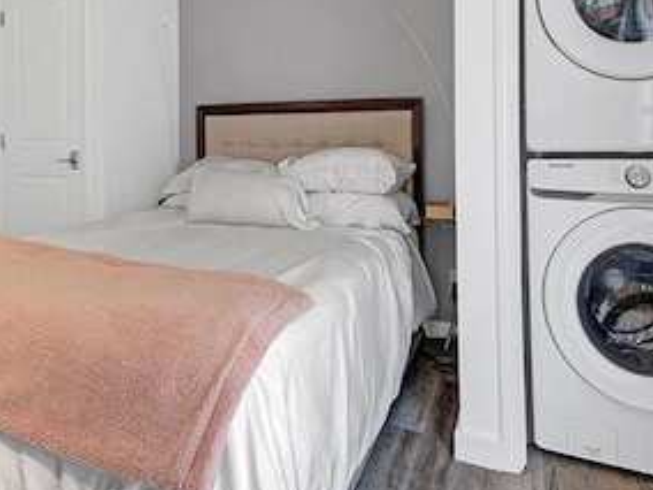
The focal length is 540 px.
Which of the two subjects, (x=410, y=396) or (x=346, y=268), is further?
(x=410, y=396)

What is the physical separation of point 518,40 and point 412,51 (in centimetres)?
102

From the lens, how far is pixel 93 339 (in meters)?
1.05

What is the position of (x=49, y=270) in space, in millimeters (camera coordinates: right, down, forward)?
(-708, 49, 1349)

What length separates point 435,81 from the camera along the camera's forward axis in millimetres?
2605

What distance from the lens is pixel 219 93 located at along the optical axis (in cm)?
314

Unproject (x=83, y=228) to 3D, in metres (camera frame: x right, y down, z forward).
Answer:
(-1.00, -0.09, 2.14)

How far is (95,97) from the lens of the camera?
2.76 meters

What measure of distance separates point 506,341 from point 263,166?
139cm

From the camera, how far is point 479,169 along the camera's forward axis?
5.78 ft

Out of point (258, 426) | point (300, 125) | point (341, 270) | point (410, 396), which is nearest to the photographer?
point (258, 426)

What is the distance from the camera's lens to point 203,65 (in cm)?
315

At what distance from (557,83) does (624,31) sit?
0.24m

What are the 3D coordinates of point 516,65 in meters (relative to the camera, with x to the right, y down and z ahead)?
(0.60, -0.59, 1.67)

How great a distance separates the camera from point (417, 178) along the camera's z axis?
2724 millimetres

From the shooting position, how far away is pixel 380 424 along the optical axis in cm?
184

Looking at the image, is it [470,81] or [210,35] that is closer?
[470,81]

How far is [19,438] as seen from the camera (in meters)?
1.06

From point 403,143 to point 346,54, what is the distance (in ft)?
1.92

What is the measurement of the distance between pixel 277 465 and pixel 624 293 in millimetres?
1301

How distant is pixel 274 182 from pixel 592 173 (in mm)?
1223

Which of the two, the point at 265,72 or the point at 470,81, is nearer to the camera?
the point at 470,81

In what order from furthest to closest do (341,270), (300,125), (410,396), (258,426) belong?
1. (300,125)
2. (410,396)
3. (341,270)
4. (258,426)
